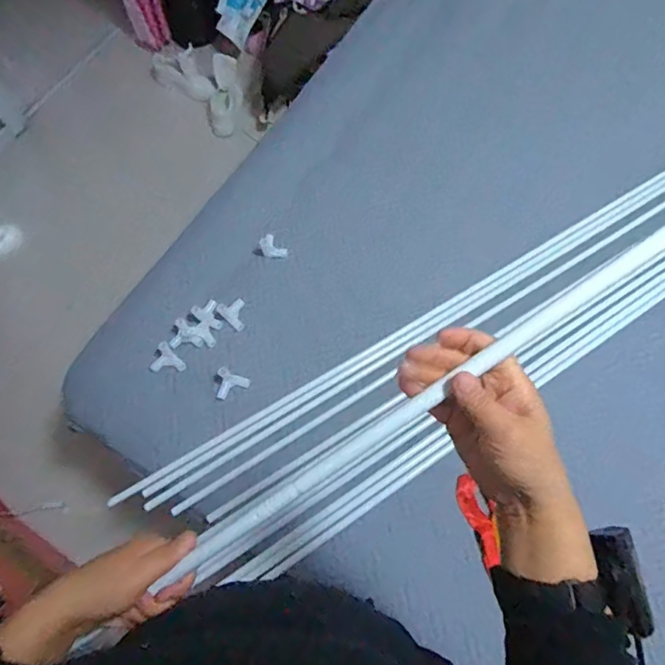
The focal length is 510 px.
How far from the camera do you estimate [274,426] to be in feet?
3.203

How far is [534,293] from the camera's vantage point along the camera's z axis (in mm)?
1075

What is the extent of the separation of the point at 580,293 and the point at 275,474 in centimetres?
72.9

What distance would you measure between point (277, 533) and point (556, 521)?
645 mm

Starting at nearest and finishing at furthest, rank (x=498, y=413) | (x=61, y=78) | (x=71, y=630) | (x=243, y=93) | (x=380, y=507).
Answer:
(x=498, y=413) → (x=71, y=630) → (x=380, y=507) → (x=243, y=93) → (x=61, y=78)

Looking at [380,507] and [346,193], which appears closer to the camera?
[380,507]

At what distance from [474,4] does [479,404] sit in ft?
4.717

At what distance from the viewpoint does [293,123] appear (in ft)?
4.270

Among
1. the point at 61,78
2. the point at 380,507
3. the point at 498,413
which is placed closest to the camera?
the point at 498,413

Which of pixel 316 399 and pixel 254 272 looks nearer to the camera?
pixel 316 399

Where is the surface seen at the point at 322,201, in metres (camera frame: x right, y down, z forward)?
(-0.024, -0.315, 1.217)

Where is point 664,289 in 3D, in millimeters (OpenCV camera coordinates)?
(693, -90, 1054)

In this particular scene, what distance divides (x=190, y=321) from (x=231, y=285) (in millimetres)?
116

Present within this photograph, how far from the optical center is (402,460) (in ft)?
3.090

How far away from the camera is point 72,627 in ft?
1.300

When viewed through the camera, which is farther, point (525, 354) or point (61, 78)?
point (61, 78)

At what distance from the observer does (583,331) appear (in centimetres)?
104.1

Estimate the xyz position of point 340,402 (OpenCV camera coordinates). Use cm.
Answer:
(1.7, 13.8, 99.5)

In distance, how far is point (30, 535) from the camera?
1.381m

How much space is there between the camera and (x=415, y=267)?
1157 mm

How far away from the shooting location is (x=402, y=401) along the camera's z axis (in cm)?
98.4

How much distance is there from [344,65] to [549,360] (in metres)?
0.922

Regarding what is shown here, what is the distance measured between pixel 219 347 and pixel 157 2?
1.760 metres
